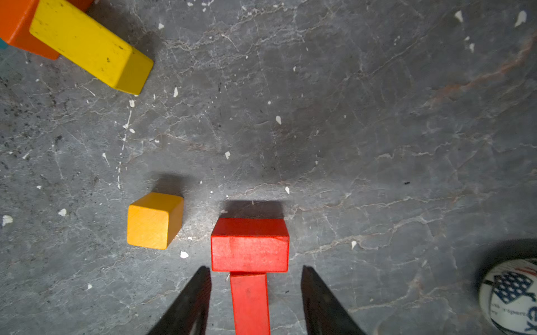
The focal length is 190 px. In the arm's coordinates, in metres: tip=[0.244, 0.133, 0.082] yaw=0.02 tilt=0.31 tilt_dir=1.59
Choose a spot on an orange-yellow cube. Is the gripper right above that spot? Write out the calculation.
Orange-yellow cube: pixel (154, 220)
Spot straight below the gripper: (262, 223)
Gap right in the image ≈ -0.079 m
Gap up in the image ≈ 0.009 m
Image right, in the arm's axes = (cos(yaw), sin(yaw)) = (cos(0.02), sin(0.02)) = (1.000, 0.020)
Image up, in the arm's axes = (-sin(yaw), cos(yaw)) = (-0.020, 1.000)
Move = gap right × image right + gap up × image up = -0.079 × (1.000, 0.020) + 0.009 × (-0.020, 1.000) = (-0.079, 0.007) m
Target = tip + move = (0.244, 0.133) + (-0.079, 0.007) = (0.165, 0.140) m
Distance to move = √((-0.079)² + 0.007²) = 0.079 m
Lined up (within 0.02 m)? 0.079 ≥ 0.02, so no
